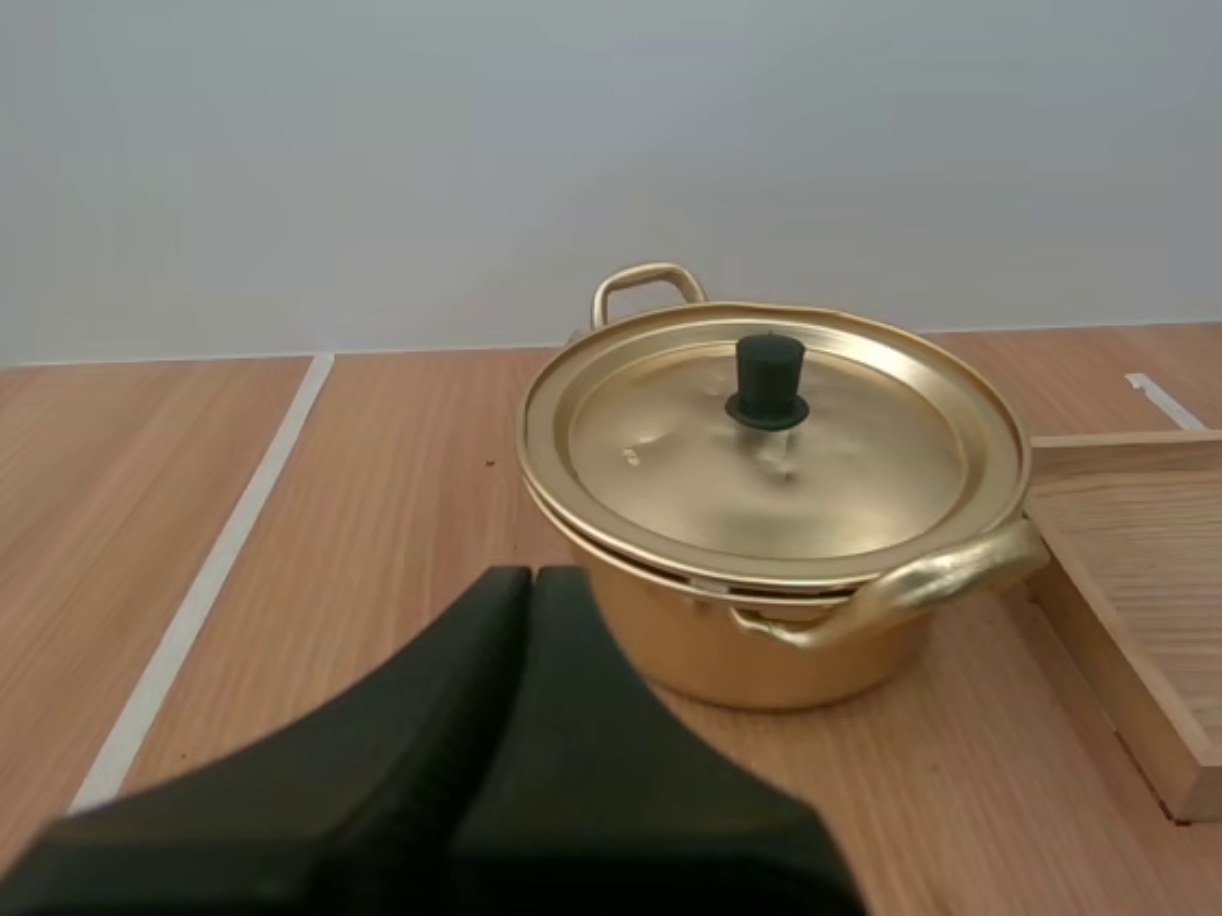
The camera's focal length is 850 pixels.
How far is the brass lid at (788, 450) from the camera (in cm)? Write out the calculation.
Real size: about 16.5 cm
Edges: (535, 381), (1014, 513)
Size in pixels = sqrt((1014 - 535)^2 + (513 - 381)^2) = 497 px
Distance from the camera = focal length * real size / size in pixels = 850 * 16.5 / 497 = 28.2 cm
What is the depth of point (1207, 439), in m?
0.36
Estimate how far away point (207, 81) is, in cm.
41.0
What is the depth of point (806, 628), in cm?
22.4
